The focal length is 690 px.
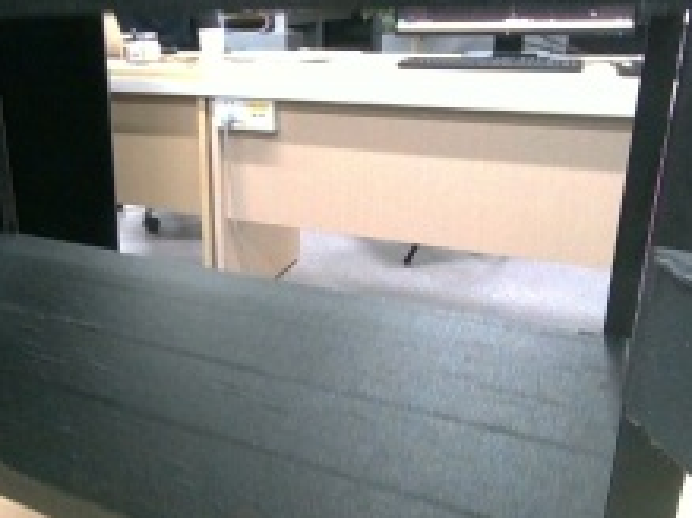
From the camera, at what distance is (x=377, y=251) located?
234.5 centimetres

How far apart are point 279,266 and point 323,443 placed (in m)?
1.868

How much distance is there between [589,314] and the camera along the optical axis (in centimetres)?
192.5

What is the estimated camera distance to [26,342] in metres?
0.291

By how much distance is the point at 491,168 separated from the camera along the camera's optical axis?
1.418 m

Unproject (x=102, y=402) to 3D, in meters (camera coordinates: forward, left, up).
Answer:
(0.251, 0.092, -0.054)

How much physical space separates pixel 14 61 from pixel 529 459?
1.468 m

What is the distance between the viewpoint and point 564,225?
1.398m

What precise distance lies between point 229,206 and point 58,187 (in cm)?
43.6

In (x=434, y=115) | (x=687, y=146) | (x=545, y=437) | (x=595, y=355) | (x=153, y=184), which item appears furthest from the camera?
(x=153, y=184)

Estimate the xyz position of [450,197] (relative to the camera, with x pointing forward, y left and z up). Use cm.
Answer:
(147.5, -21.0, 13.0)

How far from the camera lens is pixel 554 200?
1388mm

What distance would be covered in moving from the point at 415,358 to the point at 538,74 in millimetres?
1304

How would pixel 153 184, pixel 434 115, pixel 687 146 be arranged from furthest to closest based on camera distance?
1. pixel 153 184
2. pixel 434 115
3. pixel 687 146

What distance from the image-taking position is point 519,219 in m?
1.428

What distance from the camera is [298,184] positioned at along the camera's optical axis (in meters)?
1.634

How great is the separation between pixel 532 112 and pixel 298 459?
1216 mm

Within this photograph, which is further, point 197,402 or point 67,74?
point 67,74

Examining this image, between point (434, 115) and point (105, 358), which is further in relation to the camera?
point (434, 115)

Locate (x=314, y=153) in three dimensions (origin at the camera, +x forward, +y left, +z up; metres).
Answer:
(1.588, 0.076, 0.246)

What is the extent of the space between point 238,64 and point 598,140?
3.084 ft

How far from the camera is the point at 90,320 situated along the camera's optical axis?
0.313m

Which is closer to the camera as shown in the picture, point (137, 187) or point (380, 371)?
point (380, 371)
